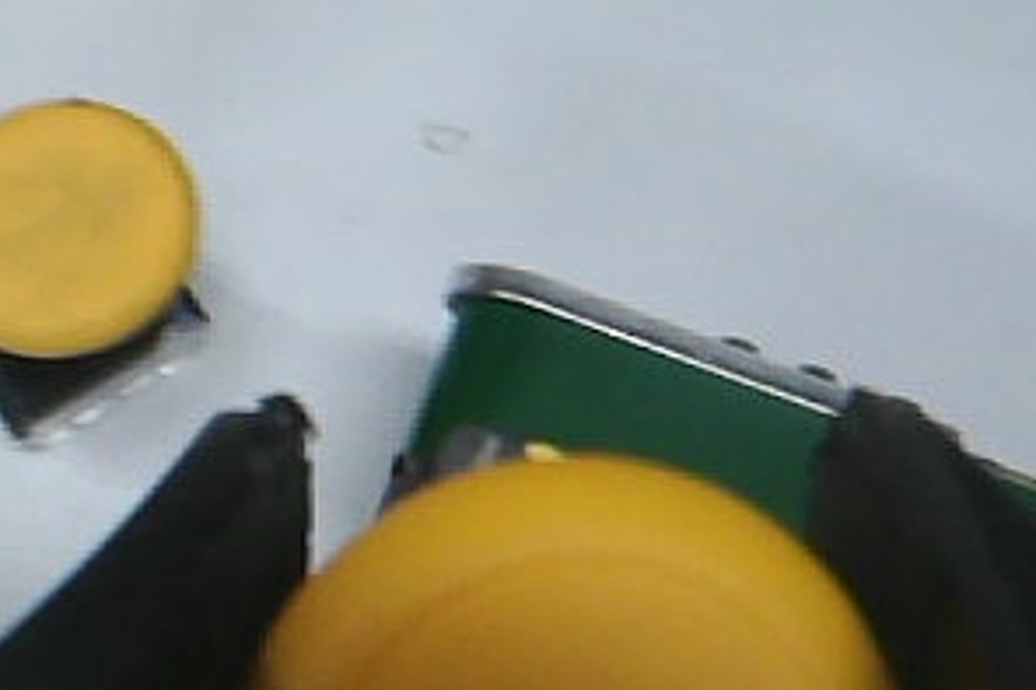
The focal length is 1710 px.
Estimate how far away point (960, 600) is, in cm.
9.6
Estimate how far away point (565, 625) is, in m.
0.095
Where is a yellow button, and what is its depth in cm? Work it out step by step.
Position in the image: (57, 225)
Endpoints: (63, 103), (63, 355)
Apparent size = 355 - 103 = 252 px
Physical size ~ 3.7 cm
Depth = focal length * physical size / apparent size = 1710 * 3.7 / 252 = 25.1 cm
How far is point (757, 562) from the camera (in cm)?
9.8
